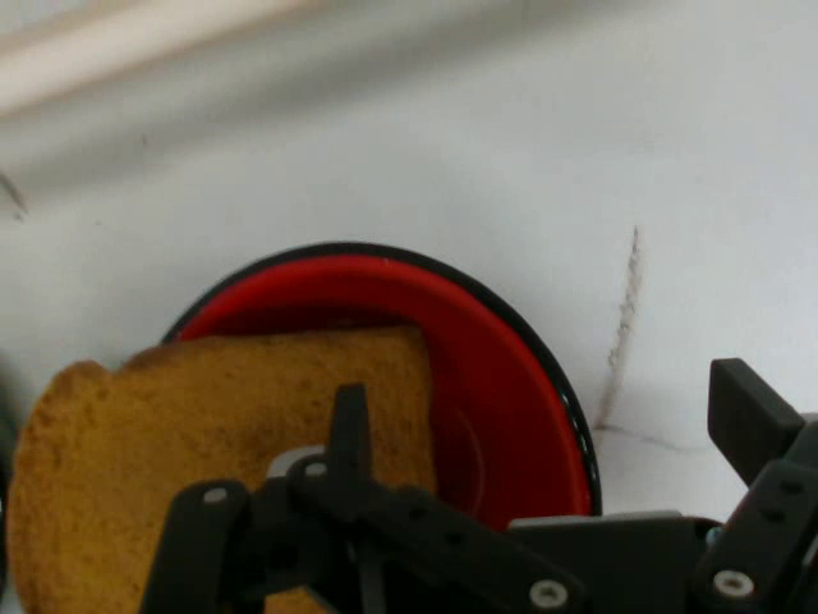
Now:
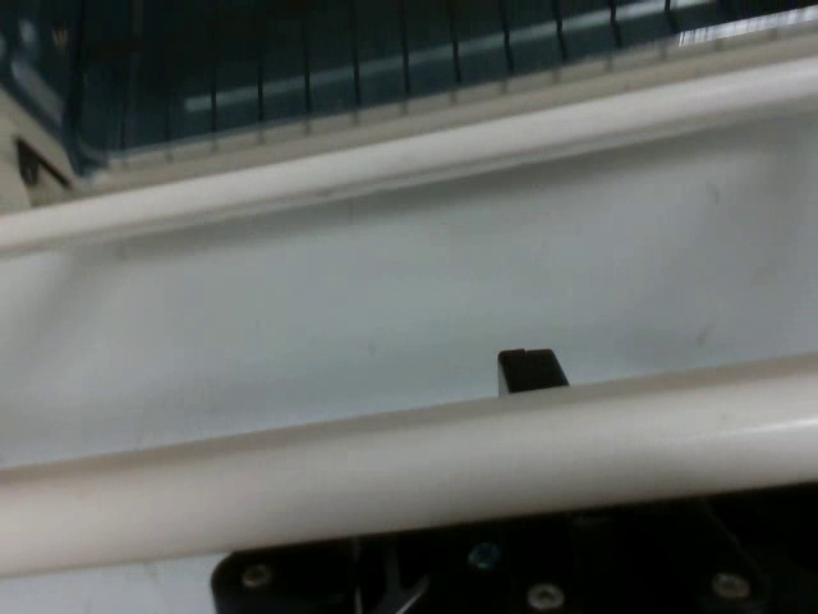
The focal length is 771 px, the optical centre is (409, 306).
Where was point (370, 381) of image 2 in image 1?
out of view
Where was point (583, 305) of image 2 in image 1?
out of view
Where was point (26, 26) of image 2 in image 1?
out of view
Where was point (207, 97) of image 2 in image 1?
out of view
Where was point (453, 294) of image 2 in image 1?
out of view
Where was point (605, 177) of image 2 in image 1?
out of view
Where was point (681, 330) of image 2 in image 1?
out of view
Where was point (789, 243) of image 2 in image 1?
out of view
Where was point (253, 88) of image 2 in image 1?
out of view
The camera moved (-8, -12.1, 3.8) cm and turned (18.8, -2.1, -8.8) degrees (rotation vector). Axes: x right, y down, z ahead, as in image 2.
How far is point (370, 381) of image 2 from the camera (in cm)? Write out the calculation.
Match in image 1: out of view, so can't triangulate
Depth by eye ≈ 36.3 cm
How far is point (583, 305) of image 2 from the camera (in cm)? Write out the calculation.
Match in image 1: out of view, so can't triangulate
Depth by eye ≈ 35.9 cm
